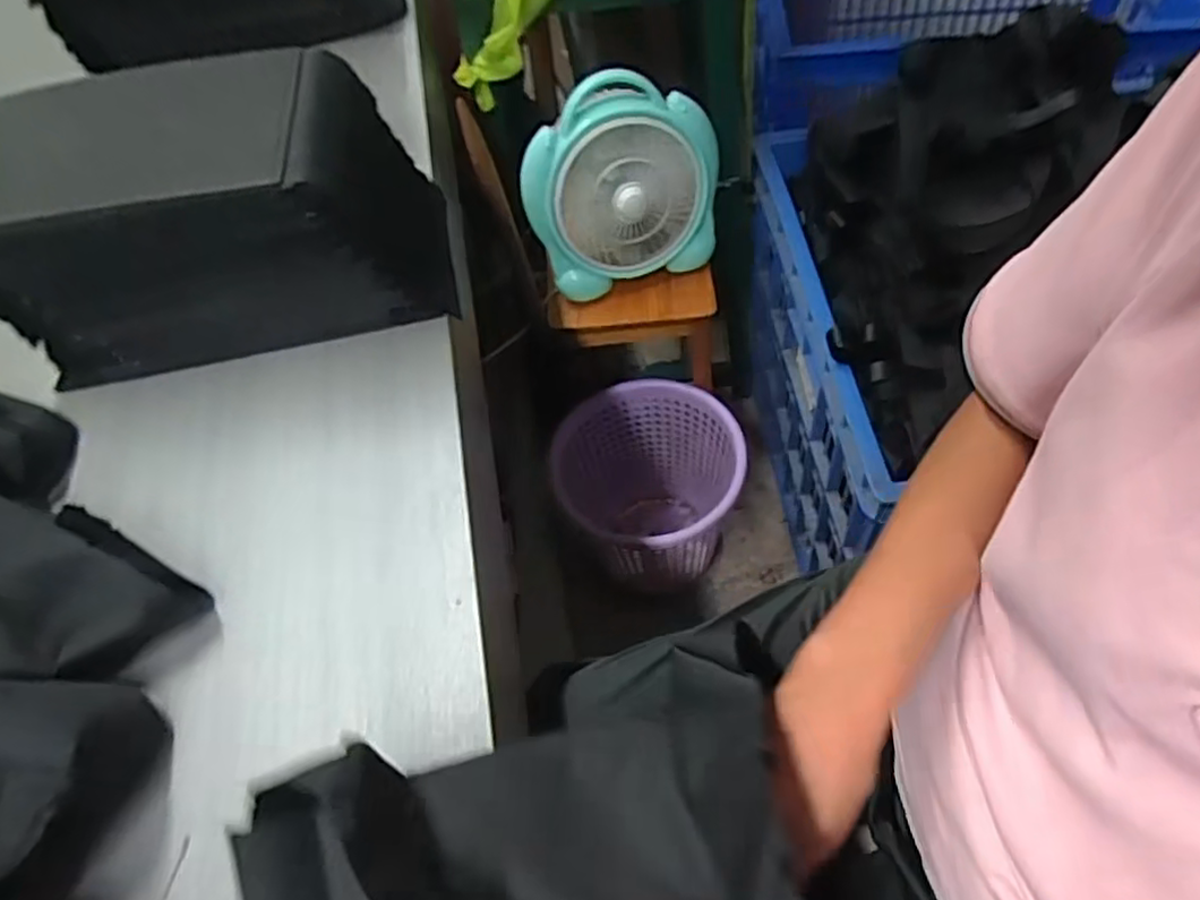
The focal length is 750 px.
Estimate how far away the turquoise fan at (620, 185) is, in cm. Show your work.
Opposite edges: (601, 69), (601, 297)
True size ≈ 28.0 cm
Size in pixels = 297 - 69 = 228 px
Depth = focal length * true size / size in pixels = 750 * 28.0 / 228 = 92.1 cm
